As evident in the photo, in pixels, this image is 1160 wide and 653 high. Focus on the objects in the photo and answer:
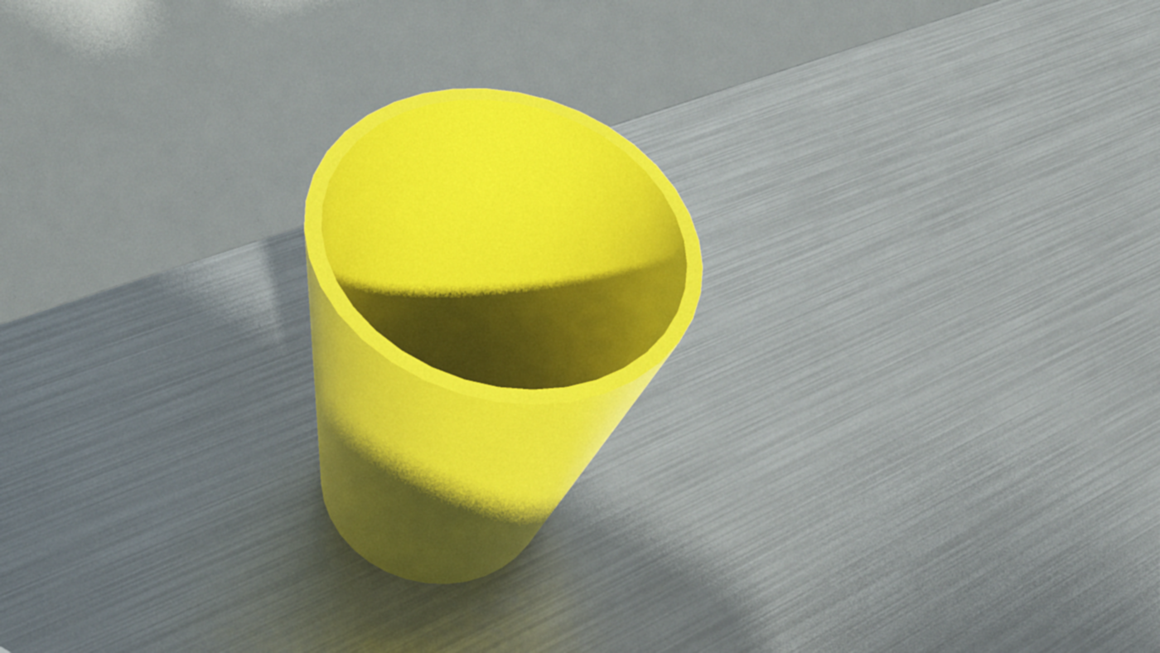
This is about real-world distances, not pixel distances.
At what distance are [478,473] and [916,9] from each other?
154.6cm

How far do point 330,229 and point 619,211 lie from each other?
0.06m

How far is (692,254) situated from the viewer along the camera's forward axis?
0.29m

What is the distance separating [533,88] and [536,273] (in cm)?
120.0

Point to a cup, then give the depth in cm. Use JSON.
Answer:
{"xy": [488, 295], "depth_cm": 33.8}

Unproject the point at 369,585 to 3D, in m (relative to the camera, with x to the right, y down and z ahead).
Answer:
(-0.046, 0.057, 0.331)

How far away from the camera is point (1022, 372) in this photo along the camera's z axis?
41.2 cm

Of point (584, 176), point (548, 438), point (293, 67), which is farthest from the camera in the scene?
point (293, 67)

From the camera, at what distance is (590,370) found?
1.070ft

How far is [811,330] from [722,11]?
50.81 inches

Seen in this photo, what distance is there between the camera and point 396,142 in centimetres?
29.6

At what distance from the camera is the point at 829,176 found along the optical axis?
440 mm

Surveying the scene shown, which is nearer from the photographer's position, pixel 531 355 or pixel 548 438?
pixel 548 438

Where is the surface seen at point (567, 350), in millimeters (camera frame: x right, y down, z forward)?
(-3, 5, 334)

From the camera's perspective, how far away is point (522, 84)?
150.7cm

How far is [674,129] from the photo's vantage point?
437 mm

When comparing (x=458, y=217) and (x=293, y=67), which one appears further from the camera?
(x=293, y=67)

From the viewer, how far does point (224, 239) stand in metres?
1.31
